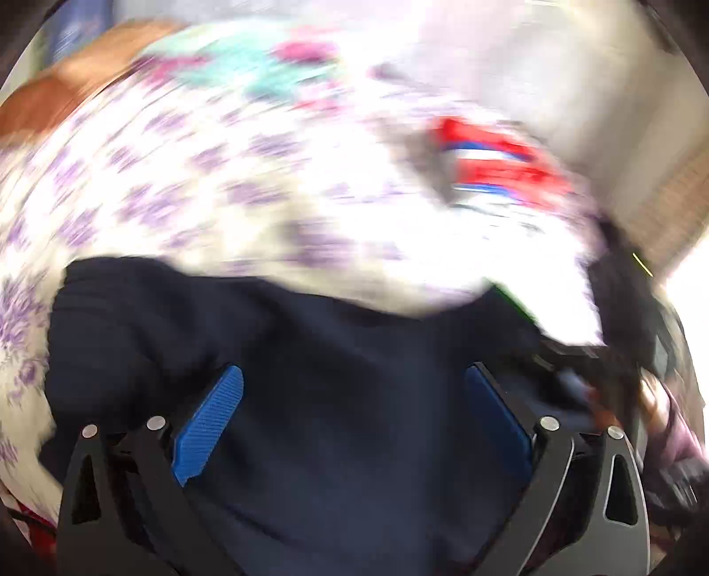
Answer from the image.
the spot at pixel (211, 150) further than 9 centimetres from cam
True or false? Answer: True
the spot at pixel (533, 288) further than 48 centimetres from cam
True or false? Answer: False
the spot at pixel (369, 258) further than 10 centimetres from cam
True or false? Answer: True
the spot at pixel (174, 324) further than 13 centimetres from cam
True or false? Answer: False
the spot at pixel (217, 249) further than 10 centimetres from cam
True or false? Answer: True
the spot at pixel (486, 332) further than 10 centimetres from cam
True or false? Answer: True
